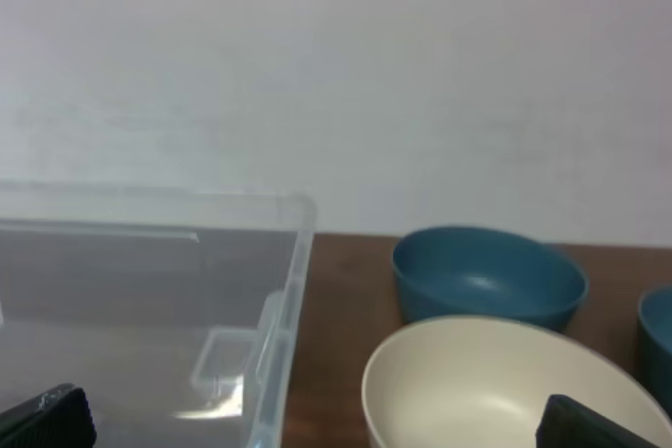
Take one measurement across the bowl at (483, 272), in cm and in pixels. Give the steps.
Real size ≈ 16.3 cm
Opposite edges: (395, 271), (587, 283)
Apparent size = sqrt((587 - 395)^2 + (283 - 271)^2) = 192 px
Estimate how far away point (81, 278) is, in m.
0.409
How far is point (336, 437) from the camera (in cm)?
32.0
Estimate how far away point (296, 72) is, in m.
0.529
